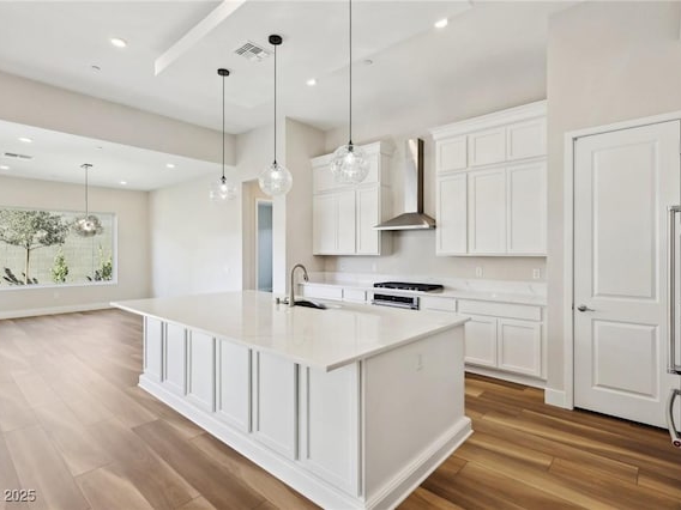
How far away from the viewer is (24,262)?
7.50 m

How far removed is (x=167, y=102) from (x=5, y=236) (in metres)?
5.03

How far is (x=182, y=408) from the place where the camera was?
2969 mm

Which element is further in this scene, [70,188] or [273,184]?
[70,188]

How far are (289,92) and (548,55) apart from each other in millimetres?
2735

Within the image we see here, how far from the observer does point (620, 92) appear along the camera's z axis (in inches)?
107

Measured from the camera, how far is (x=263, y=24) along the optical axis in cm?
274

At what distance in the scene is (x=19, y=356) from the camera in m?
4.65

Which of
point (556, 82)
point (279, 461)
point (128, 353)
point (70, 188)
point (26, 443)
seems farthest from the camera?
point (70, 188)

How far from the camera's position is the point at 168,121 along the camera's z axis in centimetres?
554

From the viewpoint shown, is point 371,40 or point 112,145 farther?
point 112,145

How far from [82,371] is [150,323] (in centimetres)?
123

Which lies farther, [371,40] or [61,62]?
[61,62]

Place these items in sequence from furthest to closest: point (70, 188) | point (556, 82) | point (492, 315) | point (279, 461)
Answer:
point (70, 188) → point (492, 315) → point (556, 82) → point (279, 461)

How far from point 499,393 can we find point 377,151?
10.6ft

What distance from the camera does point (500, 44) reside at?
3423 mm

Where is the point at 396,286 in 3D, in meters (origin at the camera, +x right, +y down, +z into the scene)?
(0.70, 0.39, 4.50)

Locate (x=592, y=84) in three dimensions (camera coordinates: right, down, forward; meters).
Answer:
(2.01, -1.36, 2.83)

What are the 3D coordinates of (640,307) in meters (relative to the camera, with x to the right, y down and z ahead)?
(2.23, 0.39, 2.63)

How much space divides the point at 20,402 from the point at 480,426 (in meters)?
3.83

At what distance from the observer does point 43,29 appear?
3304 mm

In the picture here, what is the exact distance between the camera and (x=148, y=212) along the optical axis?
906 centimetres

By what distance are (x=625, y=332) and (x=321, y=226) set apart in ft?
12.9
